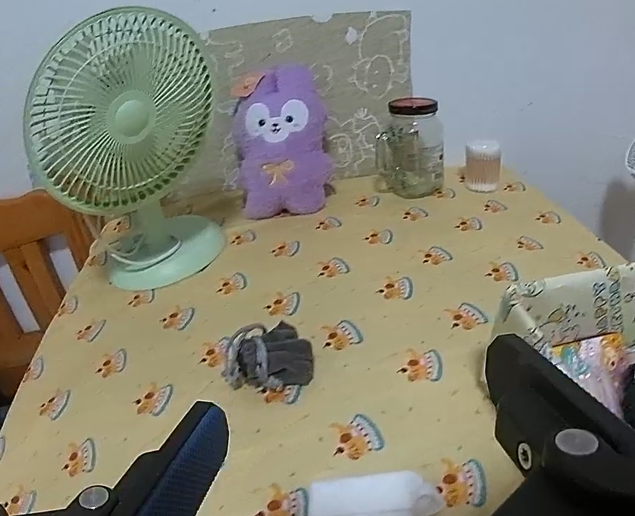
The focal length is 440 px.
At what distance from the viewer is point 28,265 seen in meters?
0.709

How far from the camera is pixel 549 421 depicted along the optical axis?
6.9 centimetres

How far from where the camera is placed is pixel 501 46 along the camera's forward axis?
25.17 inches

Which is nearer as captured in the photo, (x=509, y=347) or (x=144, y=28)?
(x=509, y=347)

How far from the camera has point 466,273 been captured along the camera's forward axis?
0.452 meters

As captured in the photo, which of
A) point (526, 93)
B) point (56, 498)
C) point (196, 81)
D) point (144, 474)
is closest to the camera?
point (144, 474)

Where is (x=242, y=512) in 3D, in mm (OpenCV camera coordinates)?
(-56, 165, 253)

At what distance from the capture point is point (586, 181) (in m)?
0.775

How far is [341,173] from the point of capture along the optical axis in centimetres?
73.4

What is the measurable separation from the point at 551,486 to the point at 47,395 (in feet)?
1.498

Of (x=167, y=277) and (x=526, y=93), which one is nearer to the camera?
(x=167, y=277)

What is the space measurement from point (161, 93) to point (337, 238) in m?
0.280

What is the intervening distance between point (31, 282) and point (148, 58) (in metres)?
0.568

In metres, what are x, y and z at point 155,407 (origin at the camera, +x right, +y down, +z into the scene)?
(-0.143, 0.124, 0.346)

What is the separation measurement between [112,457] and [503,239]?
0.481m

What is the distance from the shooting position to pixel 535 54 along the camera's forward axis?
2.119 ft

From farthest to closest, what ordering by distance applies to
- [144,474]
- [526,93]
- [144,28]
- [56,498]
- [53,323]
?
[526,93], [53,323], [144,28], [56,498], [144,474]

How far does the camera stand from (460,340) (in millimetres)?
366

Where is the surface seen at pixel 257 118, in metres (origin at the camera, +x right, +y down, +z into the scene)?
(-0.090, -0.199, 0.605)

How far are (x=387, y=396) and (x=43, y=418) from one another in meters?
0.326

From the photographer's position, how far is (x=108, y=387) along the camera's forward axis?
0.373m

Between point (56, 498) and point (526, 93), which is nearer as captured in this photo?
point (56, 498)

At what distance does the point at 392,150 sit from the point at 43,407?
546 millimetres
